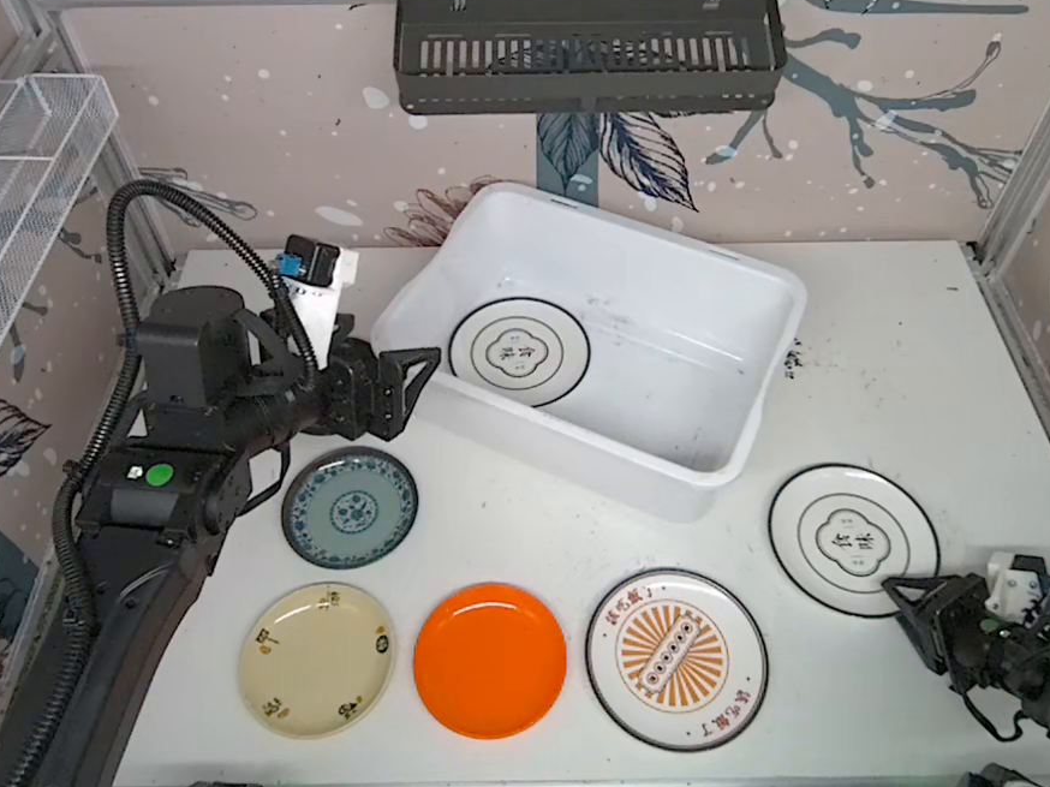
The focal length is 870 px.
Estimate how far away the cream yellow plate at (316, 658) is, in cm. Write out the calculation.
True span ≈ 15.2 cm
Endpoints: (316, 579), (316, 738)
Span in pixels = 738 - 579 = 159 px
Distance = focal length * true span / span in pixels = 870 * 15.2 / 159 = 83.2 cm
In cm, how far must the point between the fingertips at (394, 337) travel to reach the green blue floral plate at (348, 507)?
32.6
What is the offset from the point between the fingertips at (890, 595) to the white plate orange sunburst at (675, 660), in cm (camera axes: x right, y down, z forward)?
-22.8, 5.4, -3.4
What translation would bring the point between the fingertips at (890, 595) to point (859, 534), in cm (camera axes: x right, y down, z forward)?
-1.3, -5.1, 5.2
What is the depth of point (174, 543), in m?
0.494
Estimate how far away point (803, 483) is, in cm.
97.8
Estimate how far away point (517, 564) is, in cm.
94.2
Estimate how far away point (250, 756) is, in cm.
83.3
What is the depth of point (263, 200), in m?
1.214
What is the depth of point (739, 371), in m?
1.103
